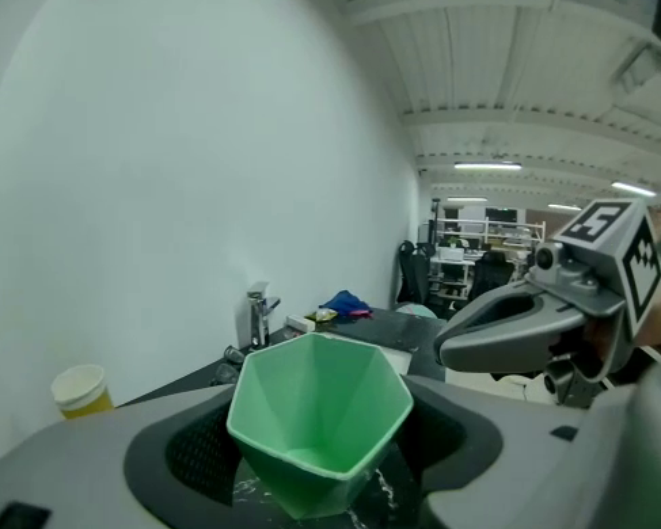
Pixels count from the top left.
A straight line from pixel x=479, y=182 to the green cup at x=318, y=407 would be 6.07m long.
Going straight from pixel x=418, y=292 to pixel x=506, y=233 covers 4.90m.
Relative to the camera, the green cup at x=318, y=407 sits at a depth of 0.09m.
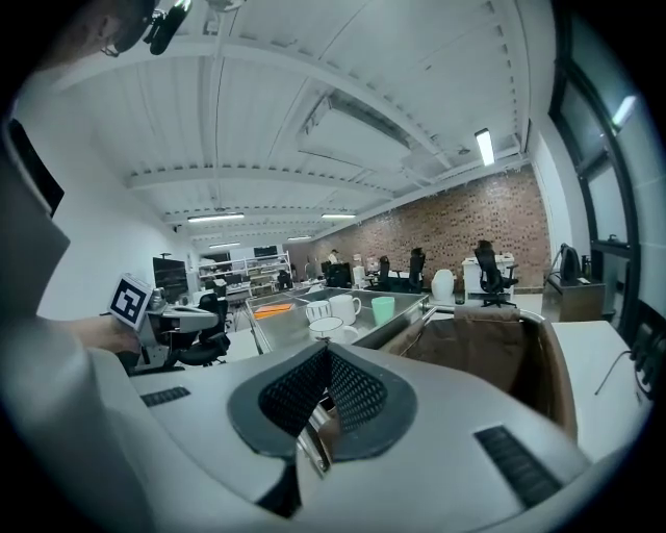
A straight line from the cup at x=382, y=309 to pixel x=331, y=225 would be 5.20m long.
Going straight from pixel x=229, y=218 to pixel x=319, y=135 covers 2.76m.
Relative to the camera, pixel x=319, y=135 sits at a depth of 1.49m.
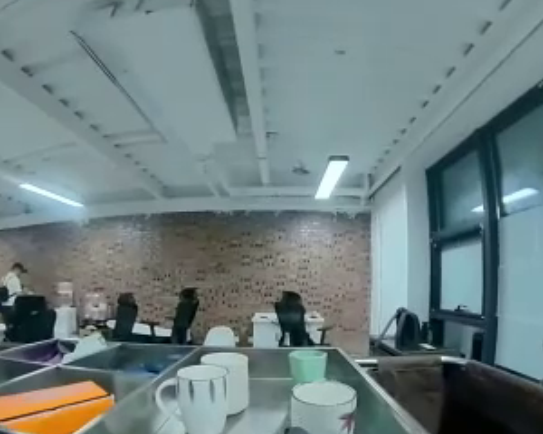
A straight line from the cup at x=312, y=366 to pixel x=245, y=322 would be 3.93m long.
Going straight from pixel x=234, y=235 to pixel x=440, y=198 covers 3.02m.
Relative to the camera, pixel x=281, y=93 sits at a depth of 2.59m.
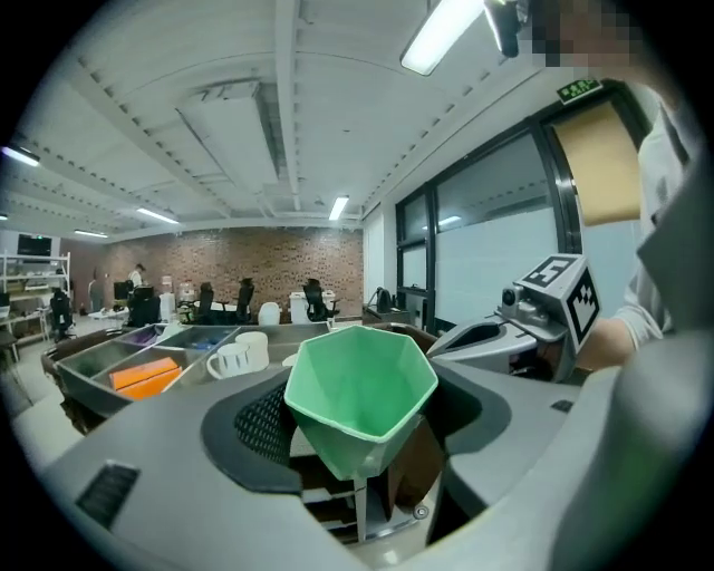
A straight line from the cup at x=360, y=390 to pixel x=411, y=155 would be 2.80m long.
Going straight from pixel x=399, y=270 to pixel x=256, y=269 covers 3.40m.
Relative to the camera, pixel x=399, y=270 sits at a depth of 3.37m.
